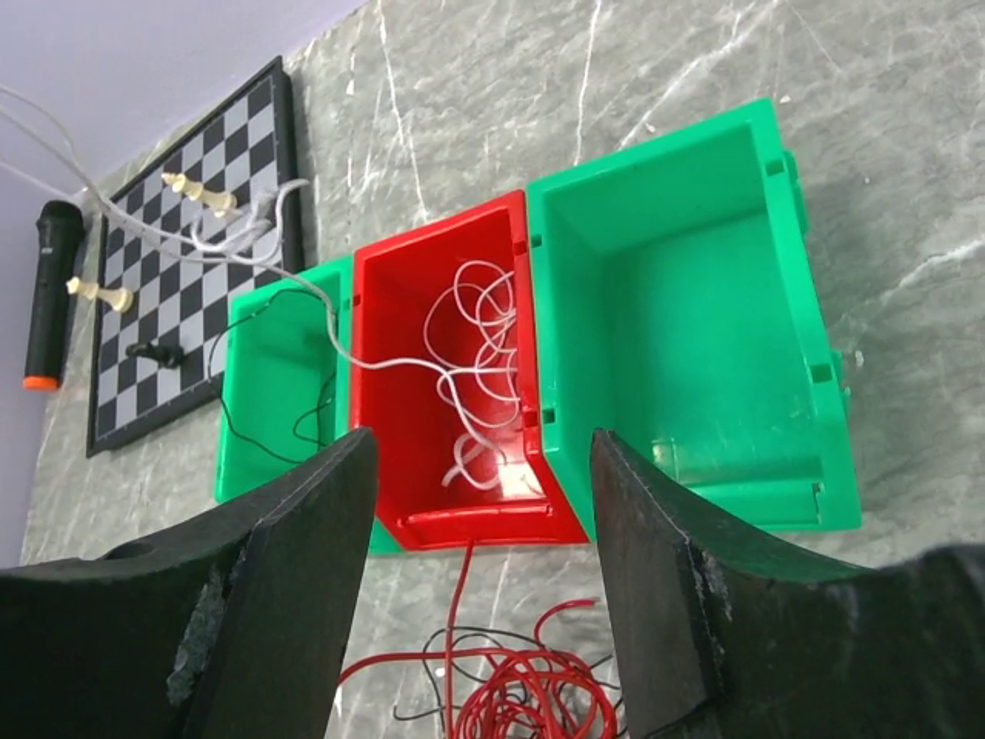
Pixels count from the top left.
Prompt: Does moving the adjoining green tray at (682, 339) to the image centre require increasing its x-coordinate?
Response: no

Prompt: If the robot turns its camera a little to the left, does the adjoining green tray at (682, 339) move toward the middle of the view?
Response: no

